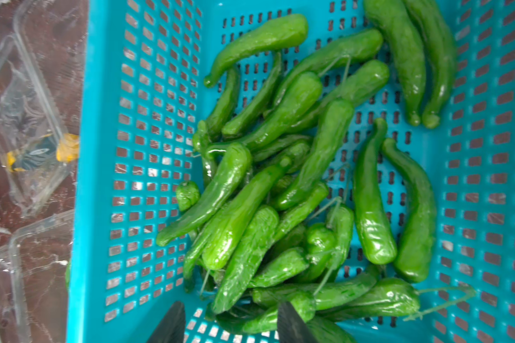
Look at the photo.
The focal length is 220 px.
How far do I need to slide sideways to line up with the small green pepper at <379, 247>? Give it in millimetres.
Right 105 millimeters.
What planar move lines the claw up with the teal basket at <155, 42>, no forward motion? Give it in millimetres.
Left 61 millimeters; up 108 millimeters.
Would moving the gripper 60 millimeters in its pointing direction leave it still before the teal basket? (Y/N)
Y.
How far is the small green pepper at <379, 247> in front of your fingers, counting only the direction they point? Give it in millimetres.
58 millimeters.
